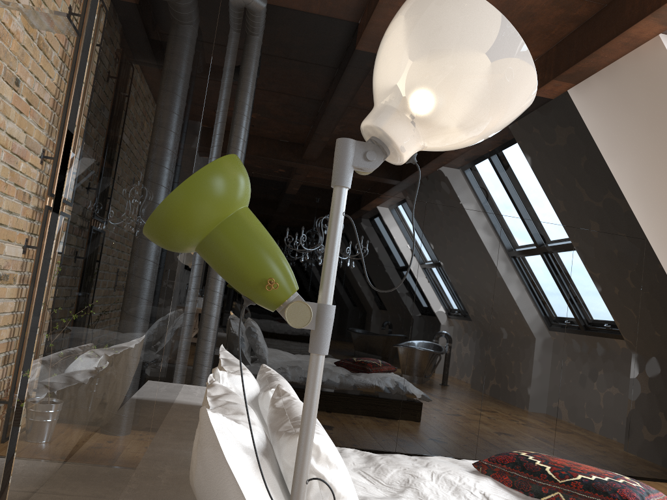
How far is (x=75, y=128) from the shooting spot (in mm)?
705

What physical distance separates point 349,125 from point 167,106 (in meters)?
3.38

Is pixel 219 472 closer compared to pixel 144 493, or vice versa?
pixel 219 472

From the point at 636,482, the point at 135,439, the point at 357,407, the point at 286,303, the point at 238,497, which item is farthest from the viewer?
the point at 357,407

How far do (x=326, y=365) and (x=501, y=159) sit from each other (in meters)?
2.23

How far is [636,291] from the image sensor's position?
4925 millimetres

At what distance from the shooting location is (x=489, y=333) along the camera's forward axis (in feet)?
15.4

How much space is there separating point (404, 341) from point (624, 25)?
267cm

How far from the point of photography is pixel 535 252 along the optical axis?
4.80 meters

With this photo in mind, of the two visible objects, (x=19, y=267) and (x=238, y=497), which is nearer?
(x=238, y=497)

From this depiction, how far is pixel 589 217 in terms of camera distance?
490cm

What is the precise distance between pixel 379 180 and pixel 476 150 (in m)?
0.87

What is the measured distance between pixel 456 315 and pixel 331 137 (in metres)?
1.74

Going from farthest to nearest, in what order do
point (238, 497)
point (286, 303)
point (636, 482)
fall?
1. point (636, 482)
2. point (238, 497)
3. point (286, 303)

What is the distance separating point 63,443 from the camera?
2.87ft

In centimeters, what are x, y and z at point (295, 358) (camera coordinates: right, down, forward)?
(-29, 83, 441)

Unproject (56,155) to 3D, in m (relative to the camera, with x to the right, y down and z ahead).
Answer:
(-1.68, -0.58, 3.51)

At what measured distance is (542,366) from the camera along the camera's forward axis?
4737mm

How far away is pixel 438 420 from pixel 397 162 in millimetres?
4009

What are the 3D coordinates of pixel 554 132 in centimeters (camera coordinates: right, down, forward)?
(188, -100, 491)

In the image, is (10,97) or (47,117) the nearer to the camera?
(10,97)

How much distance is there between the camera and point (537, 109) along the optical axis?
16.1ft

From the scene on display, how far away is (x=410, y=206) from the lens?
465 cm
